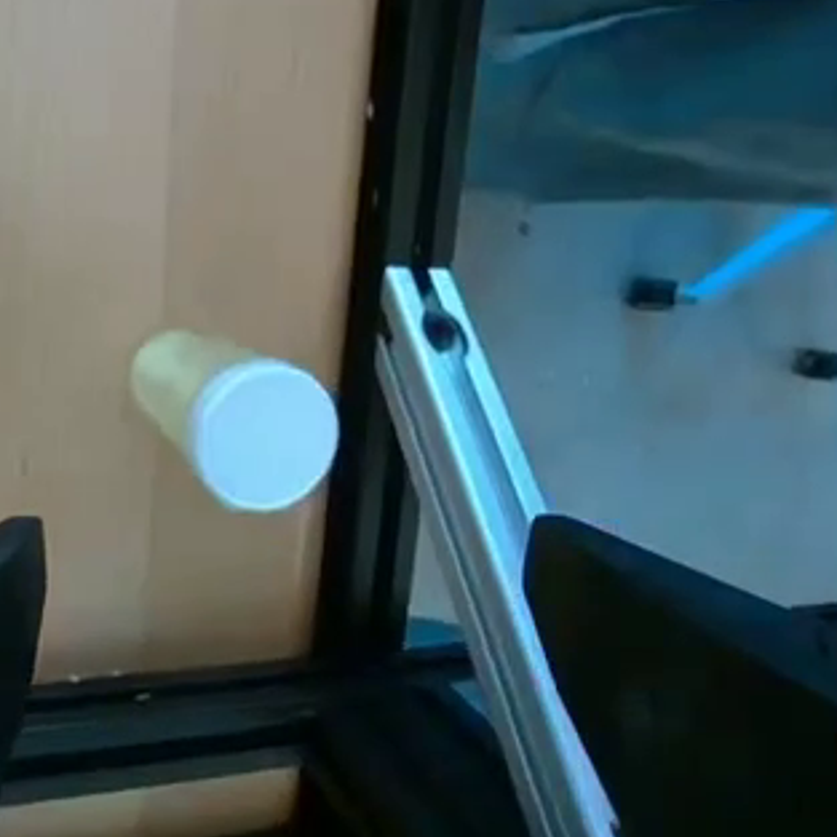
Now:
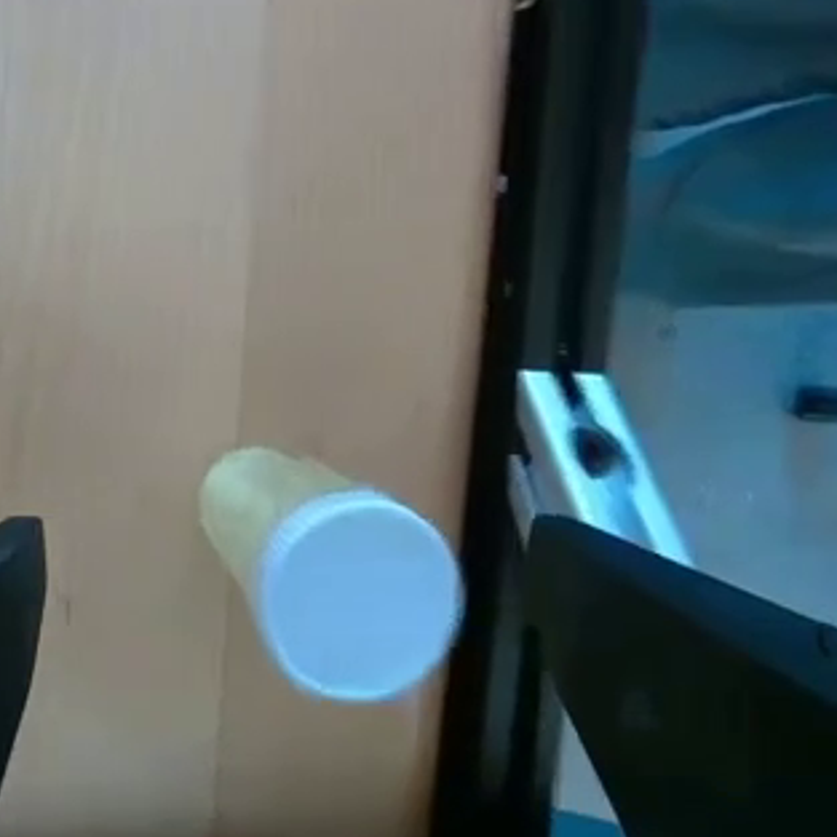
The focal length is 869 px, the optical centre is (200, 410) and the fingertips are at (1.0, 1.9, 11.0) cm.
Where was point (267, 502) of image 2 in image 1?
[190, 374]
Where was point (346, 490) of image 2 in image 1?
[251, 360]
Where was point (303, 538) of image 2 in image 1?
[222, 399]
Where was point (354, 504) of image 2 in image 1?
[259, 370]
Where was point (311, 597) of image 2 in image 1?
[232, 440]
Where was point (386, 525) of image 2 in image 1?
[285, 384]
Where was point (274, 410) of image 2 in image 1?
[189, 296]
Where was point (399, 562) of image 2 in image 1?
[295, 409]
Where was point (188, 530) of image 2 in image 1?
[122, 396]
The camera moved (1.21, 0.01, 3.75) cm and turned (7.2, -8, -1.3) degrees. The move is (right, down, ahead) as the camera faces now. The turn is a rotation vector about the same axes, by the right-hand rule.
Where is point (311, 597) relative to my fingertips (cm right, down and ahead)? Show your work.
In image 1: (232, 440)
Lens distortion: small
Without the rotation = (232, 440) rotated by (-7.2, 8, 1.3) degrees = (354, 554)
Disparity in x = 354 - 311 = 43 px
Pixels from centre = 354 - 200 = 154 px
Depth = (focal length * move right - pixels from centre * move ahead) / disparity = (869 * 1.21 - 154 * 3.75) / 43 = (1051.49 - 577.5) / 43 = 473.99 / 43 = 11.0 cm
Right of the camera = (x - centre x) * depth / focal length = (311 - 200) * 11.0 / 869 = 1.4 cm
Down from the camera = (y - centre y) * depth / focal length = (597 - 410) * 11.0 / 869 = 2.4 cm
From the fingertips = (right, down, depth) - fingertips = (1.4, 2.4, 11.0) - (1.0, 1.9, 11.0) = (0.4, 0.5, 0.0) cm
Would the fingertips close on that exact spot? yes
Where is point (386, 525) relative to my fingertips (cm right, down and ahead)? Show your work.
In image 1: (285, 384)
Lens distortion: small
Without the rotation = (285, 384) rotated by (-7.2, 8, 1.3) degrees = (410, 498)
Disparity in y = 498 - 525 = -27 px
Pixels from centre = 498 - 410 = 88 px
Depth = (focal length * move down - pixels from centre * move ahead) / disparity = (869 * 0.01 - 88 * 3.75) / (-27) = (8.69 - 330) / (-27) = -321.31 / (-27) = 11.9 cm
Right of the camera = (x - centre x) * depth / focal length = (386 - 200) * 11.9 / 869 = 2.5 cm
Down from the camera = (y - centre y) * depth / focal length = (525 - 410) * 11.9 / 869 = 1.6 cm
From the fingertips = (right, down, depth) - fingertips = (2.5, 1.6, 11.9) - (1.0, 1.9, 11.0) = (1.5, -0.3, 0.9) cm
Would the fingertips close on that exact spot? maybe
